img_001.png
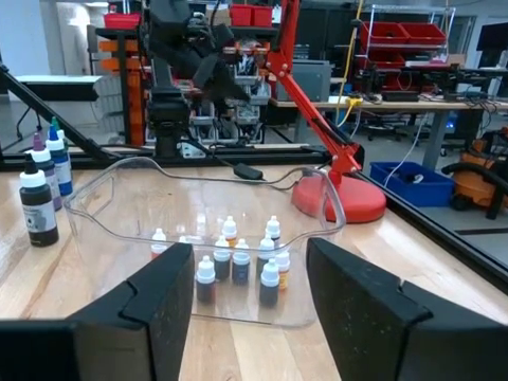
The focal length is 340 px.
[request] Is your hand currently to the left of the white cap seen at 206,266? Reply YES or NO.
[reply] NO
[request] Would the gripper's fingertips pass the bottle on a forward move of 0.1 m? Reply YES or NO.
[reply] NO
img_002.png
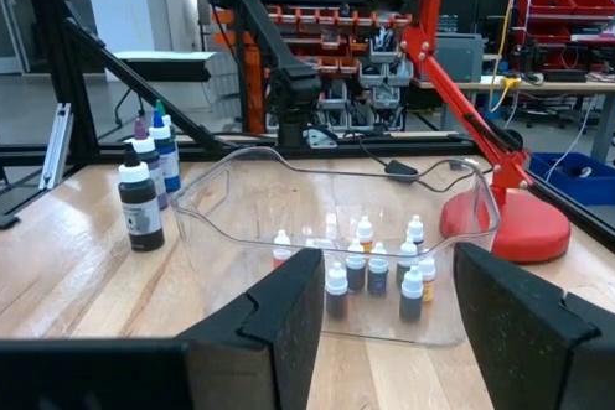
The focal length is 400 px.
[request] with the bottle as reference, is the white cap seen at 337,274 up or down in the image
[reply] down
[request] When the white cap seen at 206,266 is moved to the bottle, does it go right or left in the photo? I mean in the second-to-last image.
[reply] left
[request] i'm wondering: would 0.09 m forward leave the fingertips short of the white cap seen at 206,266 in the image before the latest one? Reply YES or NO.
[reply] YES
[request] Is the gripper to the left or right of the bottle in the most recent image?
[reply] right
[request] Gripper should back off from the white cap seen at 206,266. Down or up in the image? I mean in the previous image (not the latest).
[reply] up
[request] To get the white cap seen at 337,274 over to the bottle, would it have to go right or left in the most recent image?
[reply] left
